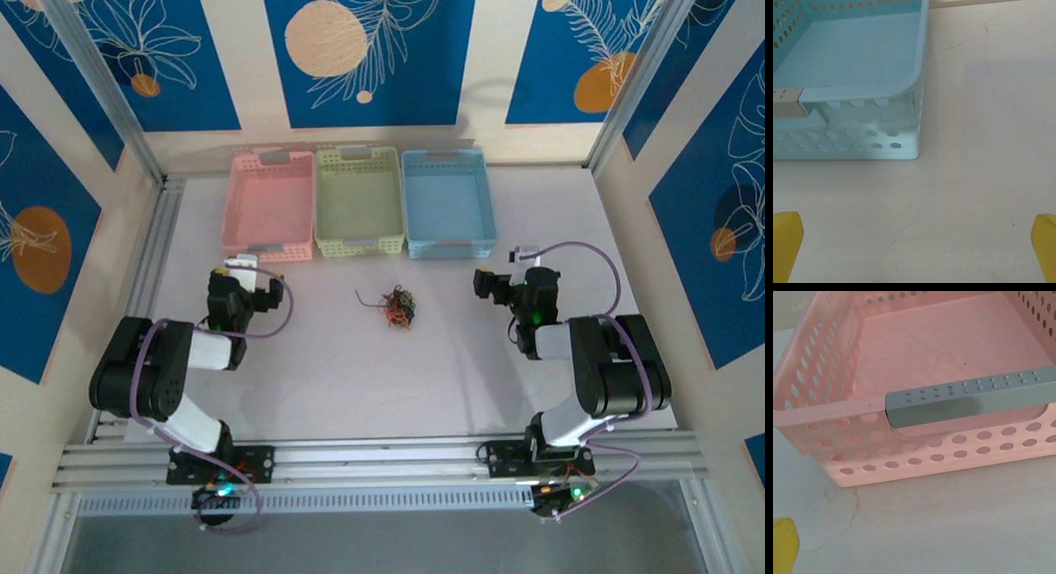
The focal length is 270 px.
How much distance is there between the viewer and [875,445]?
151mm

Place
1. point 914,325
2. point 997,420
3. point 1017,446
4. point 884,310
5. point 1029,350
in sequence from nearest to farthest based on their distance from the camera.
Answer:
point 997,420
point 1017,446
point 1029,350
point 914,325
point 884,310

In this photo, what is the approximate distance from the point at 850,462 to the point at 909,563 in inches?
2.66

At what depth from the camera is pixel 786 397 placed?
15.4 cm

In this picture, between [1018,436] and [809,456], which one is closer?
[1018,436]

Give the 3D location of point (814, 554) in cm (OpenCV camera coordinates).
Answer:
(-6.1, 7.4, 16.8)

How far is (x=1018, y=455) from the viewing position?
175 millimetres

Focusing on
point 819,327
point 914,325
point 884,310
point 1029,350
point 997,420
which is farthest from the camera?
point 884,310

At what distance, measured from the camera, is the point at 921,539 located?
16.2 centimetres

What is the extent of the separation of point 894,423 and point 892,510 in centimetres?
7.5

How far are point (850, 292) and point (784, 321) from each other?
165mm

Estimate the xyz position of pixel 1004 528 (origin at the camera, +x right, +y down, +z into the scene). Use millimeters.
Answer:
(53, 57, 158)

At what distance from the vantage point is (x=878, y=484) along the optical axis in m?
0.194

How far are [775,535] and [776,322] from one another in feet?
1.440

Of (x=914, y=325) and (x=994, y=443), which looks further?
(x=914, y=325)

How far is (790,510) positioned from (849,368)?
0.142m

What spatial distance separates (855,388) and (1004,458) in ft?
0.524

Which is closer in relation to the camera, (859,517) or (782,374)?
(782,374)

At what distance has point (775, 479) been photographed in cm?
21.3

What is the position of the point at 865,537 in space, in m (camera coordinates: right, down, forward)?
(-0.030, 0.065, 0.170)

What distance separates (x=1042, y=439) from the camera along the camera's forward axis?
16.1 centimetres

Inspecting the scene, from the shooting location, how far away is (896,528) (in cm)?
17.0

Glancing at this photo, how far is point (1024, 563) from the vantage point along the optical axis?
0.143 meters
